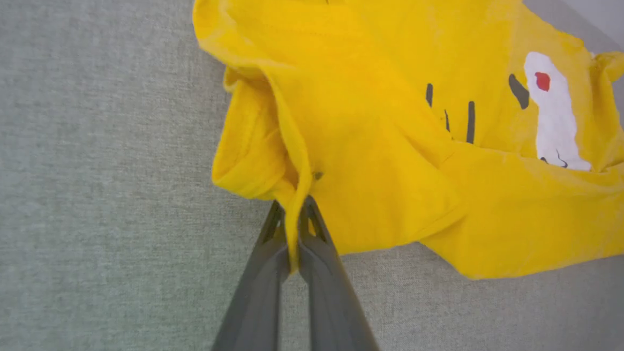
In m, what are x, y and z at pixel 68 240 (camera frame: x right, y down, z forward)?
(-0.093, 0.025, 0.096)

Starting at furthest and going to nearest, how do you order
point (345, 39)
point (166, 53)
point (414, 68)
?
point (414, 68) > point (345, 39) > point (166, 53)

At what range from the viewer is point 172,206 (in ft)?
0.362

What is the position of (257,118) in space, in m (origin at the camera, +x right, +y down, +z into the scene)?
(-0.024, -0.025, 0.114)

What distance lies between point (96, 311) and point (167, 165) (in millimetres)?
62

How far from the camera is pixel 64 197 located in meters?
0.097

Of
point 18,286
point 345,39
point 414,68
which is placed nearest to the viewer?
point 18,286

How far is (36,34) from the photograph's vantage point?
0.325 ft

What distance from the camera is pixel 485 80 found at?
0.184 metres

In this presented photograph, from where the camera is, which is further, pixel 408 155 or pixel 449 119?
pixel 449 119

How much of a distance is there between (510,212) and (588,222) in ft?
0.345

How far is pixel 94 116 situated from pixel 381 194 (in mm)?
133

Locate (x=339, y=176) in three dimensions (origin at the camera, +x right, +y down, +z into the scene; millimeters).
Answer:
(13, 0, 128)

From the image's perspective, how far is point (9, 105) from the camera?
0.306 ft

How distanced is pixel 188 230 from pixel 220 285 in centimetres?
2.8

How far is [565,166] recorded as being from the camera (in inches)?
8.69

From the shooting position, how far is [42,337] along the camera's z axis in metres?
0.091

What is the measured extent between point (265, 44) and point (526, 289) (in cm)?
23.4

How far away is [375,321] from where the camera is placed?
0.464 feet

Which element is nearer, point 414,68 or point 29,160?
point 29,160

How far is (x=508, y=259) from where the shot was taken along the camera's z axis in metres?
0.179

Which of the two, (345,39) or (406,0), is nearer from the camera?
(345,39)

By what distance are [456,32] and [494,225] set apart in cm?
13.5
